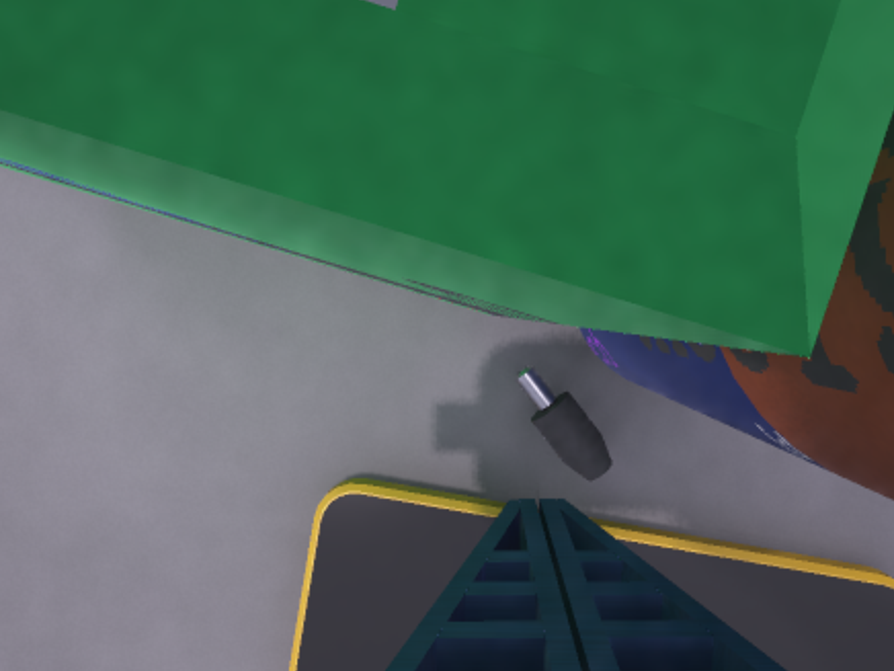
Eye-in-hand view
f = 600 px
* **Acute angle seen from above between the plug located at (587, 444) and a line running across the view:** 52°
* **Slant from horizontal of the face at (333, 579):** 0°
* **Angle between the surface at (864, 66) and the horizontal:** 45°
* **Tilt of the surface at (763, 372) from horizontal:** 90°
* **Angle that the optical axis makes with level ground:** 86°
